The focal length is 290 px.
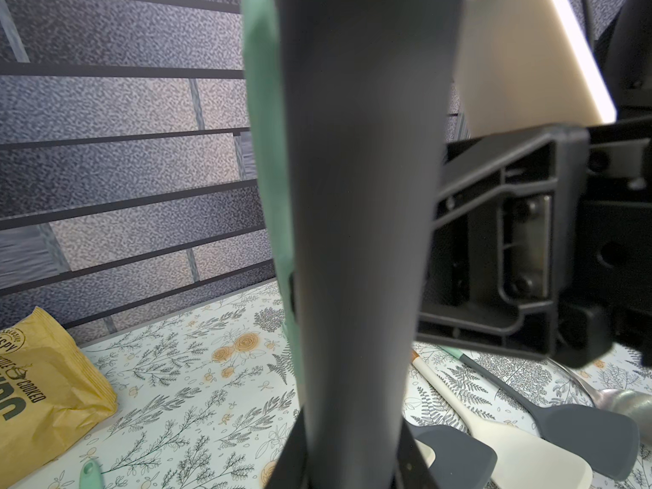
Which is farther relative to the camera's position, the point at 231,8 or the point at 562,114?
the point at 231,8

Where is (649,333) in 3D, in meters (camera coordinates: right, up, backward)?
(0.088, -0.023, -0.072)

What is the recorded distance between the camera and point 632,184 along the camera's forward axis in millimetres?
69

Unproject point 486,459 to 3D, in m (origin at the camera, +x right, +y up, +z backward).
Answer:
(0.186, -0.233, -0.321)

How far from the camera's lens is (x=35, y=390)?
0.364 m

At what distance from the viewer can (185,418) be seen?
391mm

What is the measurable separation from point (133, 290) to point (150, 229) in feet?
0.371

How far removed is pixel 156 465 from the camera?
13.66 inches

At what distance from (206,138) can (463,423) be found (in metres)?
0.568

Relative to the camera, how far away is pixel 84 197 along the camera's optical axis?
1.487ft

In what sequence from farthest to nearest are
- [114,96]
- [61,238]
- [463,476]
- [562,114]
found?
[61,238] > [114,96] > [463,476] > [562,114]

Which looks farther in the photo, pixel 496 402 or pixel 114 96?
pixel 114 96

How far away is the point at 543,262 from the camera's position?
73 mm

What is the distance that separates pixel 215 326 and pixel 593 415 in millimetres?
579

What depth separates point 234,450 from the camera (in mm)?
357

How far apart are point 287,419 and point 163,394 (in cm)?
18.2

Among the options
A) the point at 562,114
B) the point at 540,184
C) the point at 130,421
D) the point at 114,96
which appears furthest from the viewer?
the point at 114,96

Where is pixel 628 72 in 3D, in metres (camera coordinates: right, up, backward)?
(0.129, 0.069, -0.112)

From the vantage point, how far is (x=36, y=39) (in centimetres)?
36.9

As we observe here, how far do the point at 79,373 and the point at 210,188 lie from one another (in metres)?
0.313

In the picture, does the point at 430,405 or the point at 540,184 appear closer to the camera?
the point at 540,184

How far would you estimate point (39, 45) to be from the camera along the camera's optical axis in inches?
14.63

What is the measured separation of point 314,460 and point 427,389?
1.368ft
